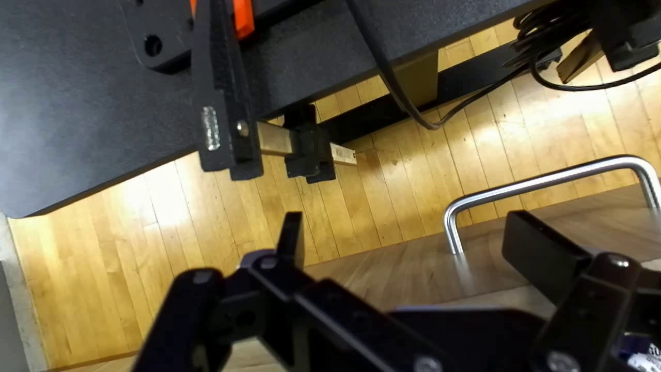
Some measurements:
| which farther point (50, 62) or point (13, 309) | Point (13, 309) |
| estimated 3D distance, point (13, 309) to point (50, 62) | 160 centimeters |
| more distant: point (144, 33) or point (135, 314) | Point (135, 314) |
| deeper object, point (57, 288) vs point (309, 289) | Point (57, 288) |
